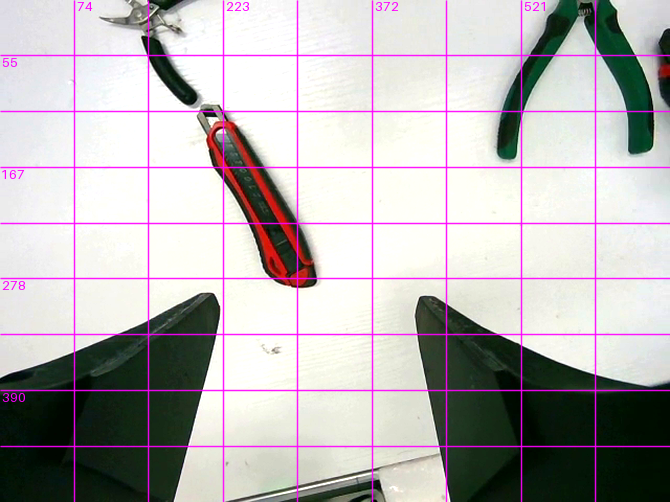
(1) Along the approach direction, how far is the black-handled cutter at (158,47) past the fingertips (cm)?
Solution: 22.8
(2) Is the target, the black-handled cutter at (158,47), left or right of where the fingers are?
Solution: left
